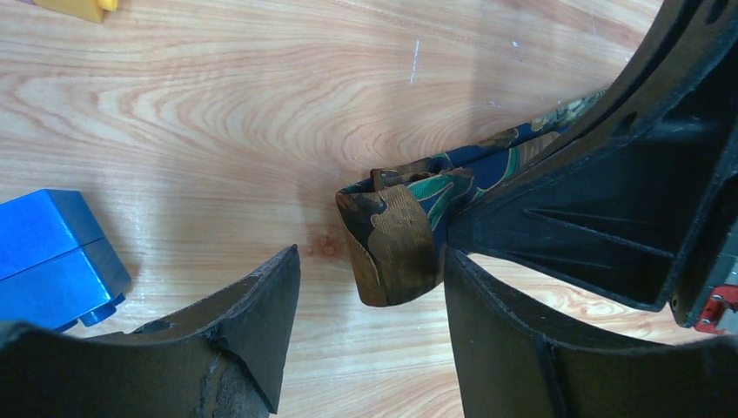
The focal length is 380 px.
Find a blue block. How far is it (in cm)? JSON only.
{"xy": [50, 225], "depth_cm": 10.9}
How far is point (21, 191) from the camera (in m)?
0.13
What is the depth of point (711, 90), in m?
0.10
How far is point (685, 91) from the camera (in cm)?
9.4
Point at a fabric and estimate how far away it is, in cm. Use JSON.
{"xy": [398, 206], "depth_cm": 14.1}
